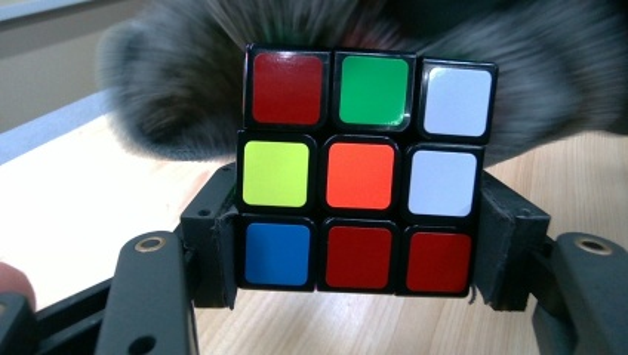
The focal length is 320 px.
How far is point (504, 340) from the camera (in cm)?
17.0
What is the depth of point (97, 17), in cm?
136.9
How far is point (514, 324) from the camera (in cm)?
17.6
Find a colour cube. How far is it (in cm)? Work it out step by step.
Location: (363, 170)
Edges: (238, 165), (477, 179)
Size in the image = √((477 − 238)² + (179 − 165)²) = 239 px
Physical size ≈ 6.0 cm
Depth = focal length × physical size ÷ size in the image = 320 × 6.0 ÷ 239 = 8.0 cm
